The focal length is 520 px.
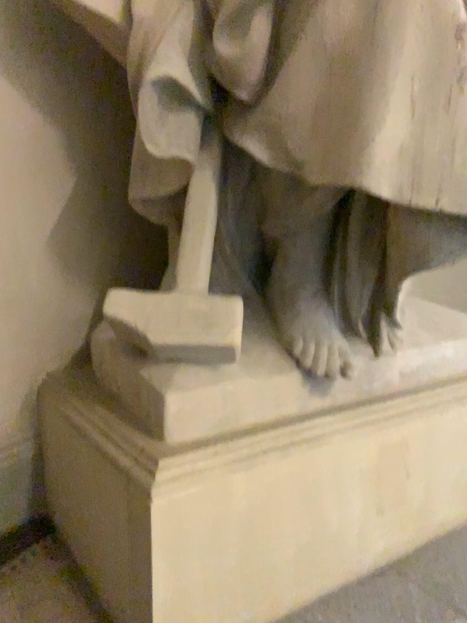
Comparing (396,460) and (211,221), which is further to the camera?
(396,460)

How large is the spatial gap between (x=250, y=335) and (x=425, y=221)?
60 cm

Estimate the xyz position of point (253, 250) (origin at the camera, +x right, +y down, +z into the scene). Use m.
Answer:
(0.06, -0.19, 1.71)

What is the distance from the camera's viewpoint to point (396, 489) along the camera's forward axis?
1.60 meters

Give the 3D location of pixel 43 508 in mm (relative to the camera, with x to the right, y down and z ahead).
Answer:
(-688, 717, 1888)

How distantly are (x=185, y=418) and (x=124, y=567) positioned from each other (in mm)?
403

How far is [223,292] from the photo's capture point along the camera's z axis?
1621mm

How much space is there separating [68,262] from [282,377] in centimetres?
101

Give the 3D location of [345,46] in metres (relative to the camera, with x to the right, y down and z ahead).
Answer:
(0.23, -0.56, 1.10)

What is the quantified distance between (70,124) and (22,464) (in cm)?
125

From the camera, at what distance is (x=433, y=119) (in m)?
1.04

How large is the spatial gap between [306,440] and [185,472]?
36cm

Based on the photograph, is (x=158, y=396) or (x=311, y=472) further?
(x=311, y=472)

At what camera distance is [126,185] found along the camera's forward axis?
2125 mm

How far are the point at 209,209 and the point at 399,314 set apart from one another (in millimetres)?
855

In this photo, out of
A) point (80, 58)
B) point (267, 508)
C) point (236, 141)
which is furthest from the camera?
point (80, 58)

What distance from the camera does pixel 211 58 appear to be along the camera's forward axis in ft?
4.60

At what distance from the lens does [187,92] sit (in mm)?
1374

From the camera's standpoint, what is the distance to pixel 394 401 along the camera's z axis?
1.61 m

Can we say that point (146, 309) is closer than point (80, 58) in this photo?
Yes

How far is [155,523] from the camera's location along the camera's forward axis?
1147 mm

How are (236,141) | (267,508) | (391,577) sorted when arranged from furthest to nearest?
(391,577) → (236,141) → (267,508)

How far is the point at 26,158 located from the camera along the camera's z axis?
180 cm
